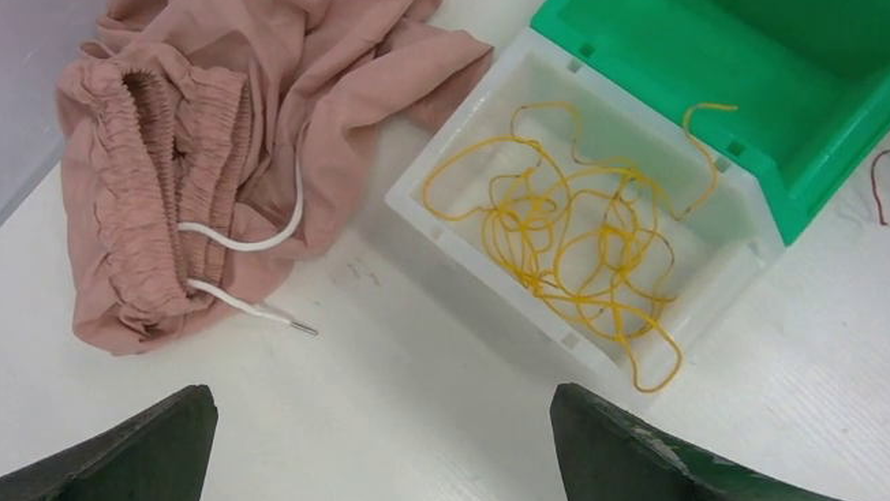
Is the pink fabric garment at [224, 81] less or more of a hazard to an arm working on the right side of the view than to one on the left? less
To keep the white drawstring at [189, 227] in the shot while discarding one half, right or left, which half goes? right
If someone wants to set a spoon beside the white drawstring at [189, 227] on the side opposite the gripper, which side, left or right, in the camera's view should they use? left
